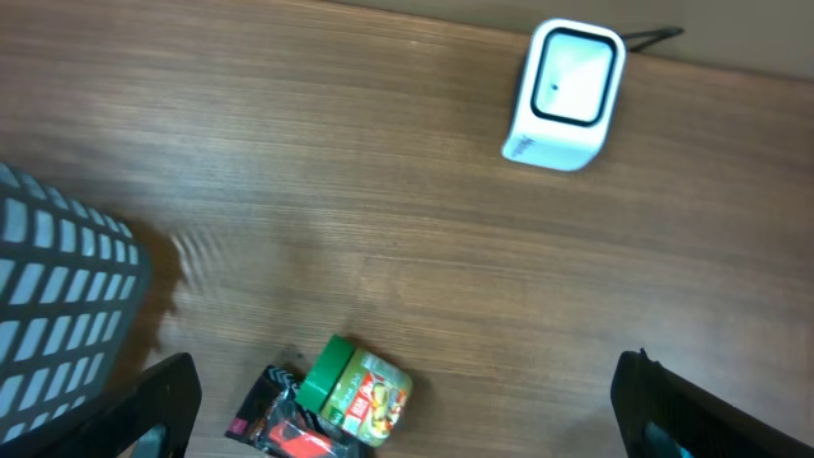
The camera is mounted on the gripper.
From the current fingertip position, the white barcode scanner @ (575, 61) is reached by moving 6 inches to the right, 2 inches up and 14 inches forward.
With the gripper as reference, the grey slatted basket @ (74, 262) sits to the left.
The axial distance from the jaws to the grey slatted basket is 7 inches.
